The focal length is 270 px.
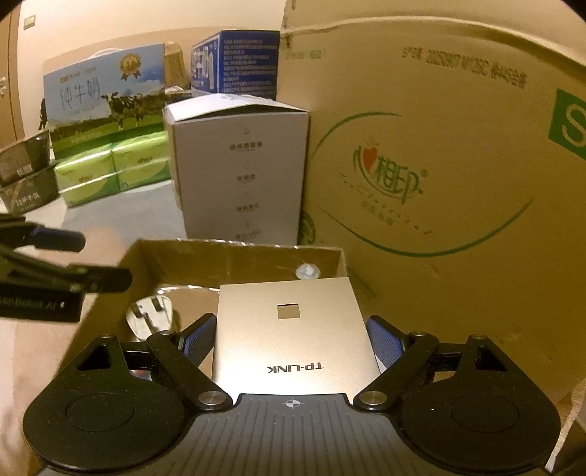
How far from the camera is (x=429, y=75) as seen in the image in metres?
0.126

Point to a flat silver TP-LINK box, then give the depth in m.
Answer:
(293, 329), 0.129 m

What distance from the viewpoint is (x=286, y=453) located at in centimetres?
4.1

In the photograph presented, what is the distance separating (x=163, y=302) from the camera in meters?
0.243

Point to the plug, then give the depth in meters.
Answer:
(149, 319), 0.226 meters

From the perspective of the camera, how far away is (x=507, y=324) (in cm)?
12.7

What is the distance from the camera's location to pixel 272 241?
316mm

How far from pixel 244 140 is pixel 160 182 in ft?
1.160

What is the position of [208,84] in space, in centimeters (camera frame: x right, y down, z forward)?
(-12.1, -24.8, 33.5)

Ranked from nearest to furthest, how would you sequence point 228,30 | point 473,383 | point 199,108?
point 473,383 → point 199,108 → point 228,30

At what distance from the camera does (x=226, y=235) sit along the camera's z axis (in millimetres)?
282

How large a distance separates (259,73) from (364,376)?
365 millimetres

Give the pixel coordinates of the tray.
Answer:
(220, 260)

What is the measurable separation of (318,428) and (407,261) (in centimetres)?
16.9

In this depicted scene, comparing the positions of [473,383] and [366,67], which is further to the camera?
[366,67]

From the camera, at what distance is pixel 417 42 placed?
121 millimetres

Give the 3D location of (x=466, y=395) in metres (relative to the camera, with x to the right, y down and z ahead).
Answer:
(0.043, 0.035, 0.050)

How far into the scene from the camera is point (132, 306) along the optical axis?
0.233 meters

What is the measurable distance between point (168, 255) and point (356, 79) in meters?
0.237

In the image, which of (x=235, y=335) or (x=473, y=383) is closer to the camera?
(x=473, y=383)
